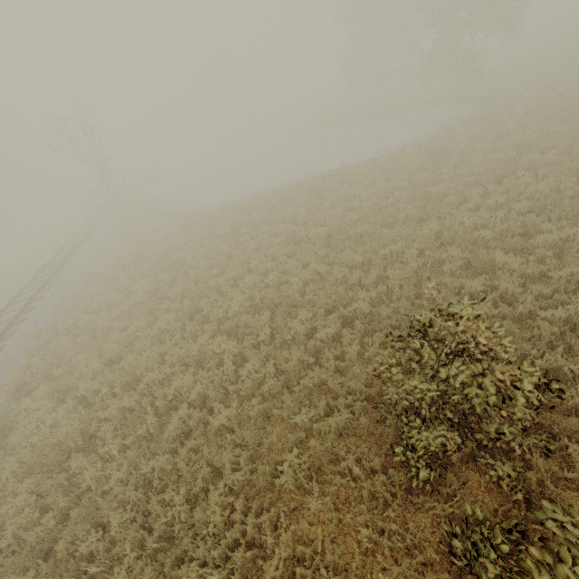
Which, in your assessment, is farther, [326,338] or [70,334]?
[70,334]

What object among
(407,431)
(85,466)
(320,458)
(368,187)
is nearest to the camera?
(407,431)

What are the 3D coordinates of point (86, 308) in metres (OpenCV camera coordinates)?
(-8.86, 0.81, 12.63)

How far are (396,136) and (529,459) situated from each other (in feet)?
73.2

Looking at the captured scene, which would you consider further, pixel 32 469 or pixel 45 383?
pixel 45 383

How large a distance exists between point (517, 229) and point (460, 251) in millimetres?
1902

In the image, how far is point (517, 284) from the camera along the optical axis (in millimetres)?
6180

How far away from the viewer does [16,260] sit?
23.9 m

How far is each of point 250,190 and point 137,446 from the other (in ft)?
61.9

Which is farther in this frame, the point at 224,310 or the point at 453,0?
the point at 453,0

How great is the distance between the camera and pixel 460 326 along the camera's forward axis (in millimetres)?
3592

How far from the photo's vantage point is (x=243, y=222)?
576 inches

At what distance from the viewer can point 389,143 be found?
2033 centimetres

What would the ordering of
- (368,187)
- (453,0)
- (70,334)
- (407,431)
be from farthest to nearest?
(453,0)
(368,187)
(70,334)
(407,431)

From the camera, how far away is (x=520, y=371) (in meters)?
4.01

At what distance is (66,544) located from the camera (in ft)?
16.2

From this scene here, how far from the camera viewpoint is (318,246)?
11.0 meters

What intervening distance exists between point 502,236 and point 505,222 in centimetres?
43

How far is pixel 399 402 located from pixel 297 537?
8.42 feet

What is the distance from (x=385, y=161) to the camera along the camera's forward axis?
1513 cm

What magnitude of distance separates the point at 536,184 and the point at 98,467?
49.0 ft

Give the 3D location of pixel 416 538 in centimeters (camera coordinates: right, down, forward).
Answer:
(167, 327, 379)
